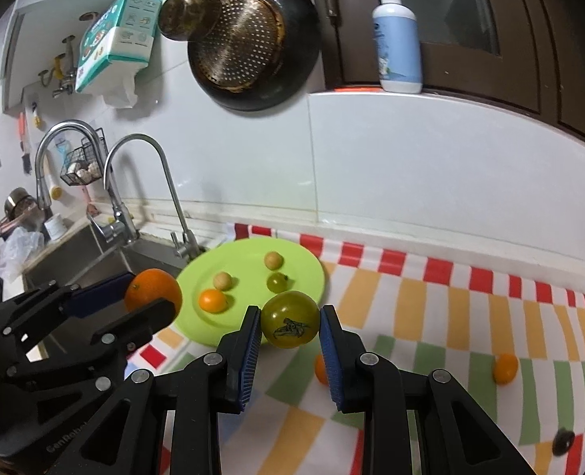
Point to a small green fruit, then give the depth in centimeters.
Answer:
(277, 282), 31.3 centimeters

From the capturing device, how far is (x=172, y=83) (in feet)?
1.21

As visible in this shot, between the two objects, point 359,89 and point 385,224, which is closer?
point 359,89

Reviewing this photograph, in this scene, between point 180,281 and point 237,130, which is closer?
point 180,281

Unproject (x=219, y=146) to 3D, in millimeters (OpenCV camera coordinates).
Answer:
(-129, -163, 408)

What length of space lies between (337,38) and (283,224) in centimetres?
33.0

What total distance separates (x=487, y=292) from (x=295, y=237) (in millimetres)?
322

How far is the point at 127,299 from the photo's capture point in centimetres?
12.8

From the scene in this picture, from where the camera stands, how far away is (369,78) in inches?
12.07

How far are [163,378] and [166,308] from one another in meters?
0.06

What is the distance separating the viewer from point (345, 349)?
0.270 ft

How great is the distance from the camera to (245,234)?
45.4 centimetres

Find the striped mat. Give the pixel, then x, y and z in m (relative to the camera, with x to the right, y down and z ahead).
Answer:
(467, 323), at (0.219, 0.105, 0.238)

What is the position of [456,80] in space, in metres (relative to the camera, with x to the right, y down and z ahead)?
(0.240, -0.233, 0.247)

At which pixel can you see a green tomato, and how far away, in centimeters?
[289, 319], 10.7 centimeters

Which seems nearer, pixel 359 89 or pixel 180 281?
pixel 359 89

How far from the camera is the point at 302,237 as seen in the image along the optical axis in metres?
0.41

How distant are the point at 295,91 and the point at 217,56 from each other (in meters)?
0.13

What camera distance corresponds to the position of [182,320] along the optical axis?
27.6 cm

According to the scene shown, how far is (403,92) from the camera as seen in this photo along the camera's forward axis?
10.11 inches
